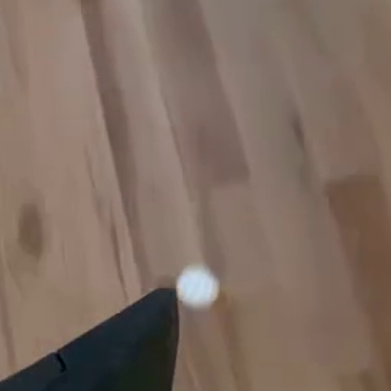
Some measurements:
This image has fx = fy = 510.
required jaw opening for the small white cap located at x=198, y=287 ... 27 millimetres
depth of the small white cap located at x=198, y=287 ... 322 millimetres
